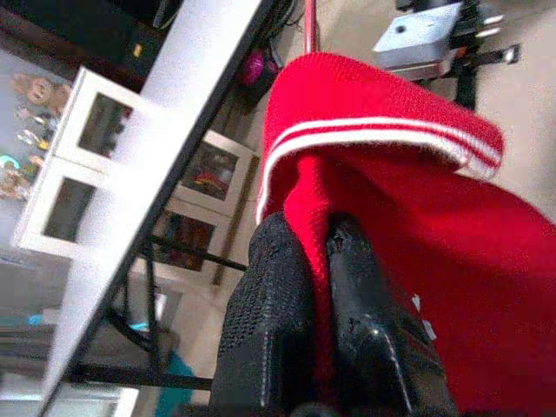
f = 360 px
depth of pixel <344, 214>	7.9 centimetres
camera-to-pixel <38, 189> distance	117.9 centimetres
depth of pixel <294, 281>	6.2 centimetres
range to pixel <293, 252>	6.8 centimetres
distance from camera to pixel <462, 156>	7.6 centimetres
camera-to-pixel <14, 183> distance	139.4 centimetres
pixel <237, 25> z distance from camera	50.5 centimetres
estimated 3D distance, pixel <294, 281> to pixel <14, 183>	170.4 centimetres
